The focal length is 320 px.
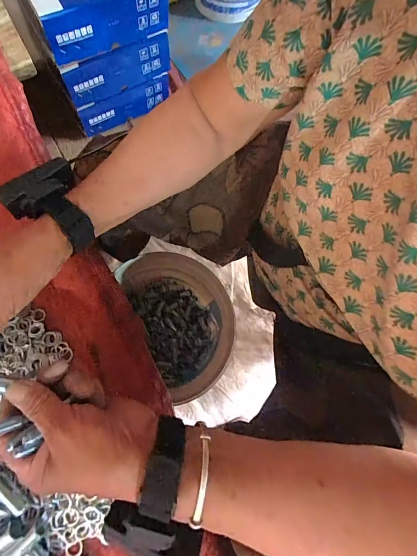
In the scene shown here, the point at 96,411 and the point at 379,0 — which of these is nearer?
the point at 379,0

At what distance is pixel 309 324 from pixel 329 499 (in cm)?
19.2

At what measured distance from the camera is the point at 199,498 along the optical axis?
0.252m

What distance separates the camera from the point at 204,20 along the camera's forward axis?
3.386 ft

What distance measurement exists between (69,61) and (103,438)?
2.466 feet

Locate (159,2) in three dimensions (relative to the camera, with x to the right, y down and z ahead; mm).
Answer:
(-108, -621, 603)

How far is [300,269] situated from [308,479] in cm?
20.9

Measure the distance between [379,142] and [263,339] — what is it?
2.098ft

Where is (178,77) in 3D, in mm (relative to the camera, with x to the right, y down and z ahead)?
(-109, -734, 1032)

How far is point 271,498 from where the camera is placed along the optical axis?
260 millimetres

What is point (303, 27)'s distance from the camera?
217mm

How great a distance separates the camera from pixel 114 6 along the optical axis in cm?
55.0

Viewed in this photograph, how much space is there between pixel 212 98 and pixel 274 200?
16.2cm

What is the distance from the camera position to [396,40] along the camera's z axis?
19.5 centimetres

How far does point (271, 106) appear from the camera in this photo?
298 millimetres

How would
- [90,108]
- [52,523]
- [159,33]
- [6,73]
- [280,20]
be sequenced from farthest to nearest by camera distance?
[90,108] → [159,33] → [6,73] → [52,523] → [280,20]

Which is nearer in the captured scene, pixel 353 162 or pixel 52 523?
pixel 353 162

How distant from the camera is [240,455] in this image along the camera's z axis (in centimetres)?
27.1

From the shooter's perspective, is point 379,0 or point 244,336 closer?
point 379,0

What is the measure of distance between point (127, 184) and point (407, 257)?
24.4cm

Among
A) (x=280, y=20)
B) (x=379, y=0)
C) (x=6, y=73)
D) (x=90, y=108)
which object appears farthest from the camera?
(x=90, y=108)

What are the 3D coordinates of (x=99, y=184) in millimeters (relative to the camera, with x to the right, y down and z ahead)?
(-106, -92, 285)

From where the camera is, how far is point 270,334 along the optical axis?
0.830 m
